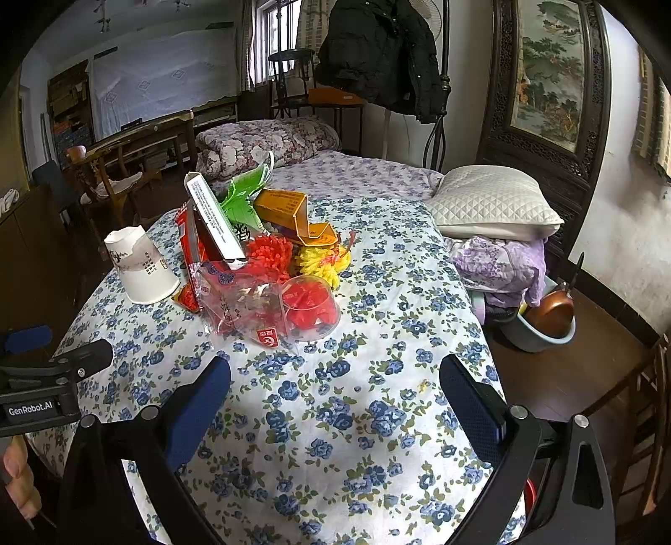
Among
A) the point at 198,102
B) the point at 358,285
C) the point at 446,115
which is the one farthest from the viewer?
the point at 198,102

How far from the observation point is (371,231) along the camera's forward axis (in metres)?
0.341

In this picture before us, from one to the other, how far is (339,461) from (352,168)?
4.232 feet

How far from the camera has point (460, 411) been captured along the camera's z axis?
8.3 cm

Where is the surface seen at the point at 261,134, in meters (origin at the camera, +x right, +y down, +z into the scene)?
(-0.407, -0.822, 1.187)

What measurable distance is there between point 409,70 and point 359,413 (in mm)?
1225

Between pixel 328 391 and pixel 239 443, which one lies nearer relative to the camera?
pixel 239 443

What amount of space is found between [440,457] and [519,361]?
0.840 meters

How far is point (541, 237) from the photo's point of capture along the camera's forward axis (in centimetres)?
42.5

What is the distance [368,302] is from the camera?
241 mm

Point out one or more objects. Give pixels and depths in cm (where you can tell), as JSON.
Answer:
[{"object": "clear plastic cup", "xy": [310, 306]}, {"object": "white pillow", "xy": [495, 206], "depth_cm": 46.7}, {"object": "wrapper", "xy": [239, 302], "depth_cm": 17.0}, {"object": "brown pan", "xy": [545, 319], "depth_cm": 64.1}, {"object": "folded flowered quilt", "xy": [269, 143], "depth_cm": 117.9}]

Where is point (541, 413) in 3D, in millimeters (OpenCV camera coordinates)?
(666, 414, 560)

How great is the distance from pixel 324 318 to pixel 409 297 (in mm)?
94

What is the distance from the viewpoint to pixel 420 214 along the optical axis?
14.85 inches

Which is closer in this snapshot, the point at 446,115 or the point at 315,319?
the point at 315,319

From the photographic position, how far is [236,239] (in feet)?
0.684

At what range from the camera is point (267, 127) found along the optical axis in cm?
126.6

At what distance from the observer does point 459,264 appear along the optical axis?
1.601 feet
